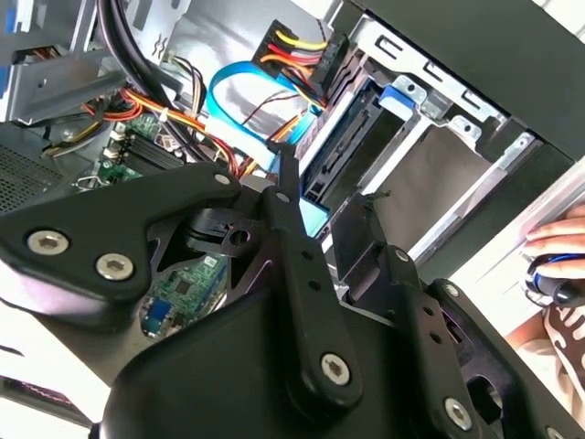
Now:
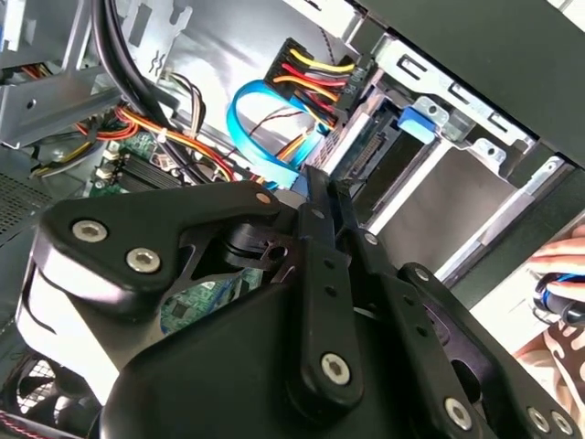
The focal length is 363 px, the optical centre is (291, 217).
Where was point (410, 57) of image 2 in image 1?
[387, 37]
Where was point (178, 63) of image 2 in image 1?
[180, 47]
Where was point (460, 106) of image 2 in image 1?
[435, 84]
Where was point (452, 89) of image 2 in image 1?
[426, 67]
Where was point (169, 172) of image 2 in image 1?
[172, 152]
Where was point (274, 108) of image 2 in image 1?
[273, 91]
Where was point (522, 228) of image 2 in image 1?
[495, 200]
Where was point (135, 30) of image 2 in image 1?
[139, 14]
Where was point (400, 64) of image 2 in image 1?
[378, 44]
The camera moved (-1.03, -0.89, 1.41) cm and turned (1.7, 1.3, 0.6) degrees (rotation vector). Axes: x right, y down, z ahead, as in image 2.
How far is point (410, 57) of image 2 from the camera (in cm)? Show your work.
Same point in image 1: (387, 37)
Lens distortion: small
Corrected for the turn = (387, 37) rotated by (-1.7, -1.3, -0.6) degrees = (375, 50)
Shift in x = 375 - 410 = -35 px
Pixels from centre = 375 - 291 = 84 px
Depth = (focal length * move right - pixels from centre * move ahead) / shift = (363 * (-1.03) - 84 * 1.41) / (-35) = (-373.89 - 118.44) / (-35) = -492.33 / (-35) = 14.1 cm
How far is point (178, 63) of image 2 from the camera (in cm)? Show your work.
Same point in image 1: (180, 47)
Lens distortion: small
Corrected for the turn = (180, 47) rotated by (-1.7, -1.3, -0.6) degrees = (171, 60)
Shift in x = 171 - 178 = -7 px, too small to triangulate
Depth: about 30.3 cm
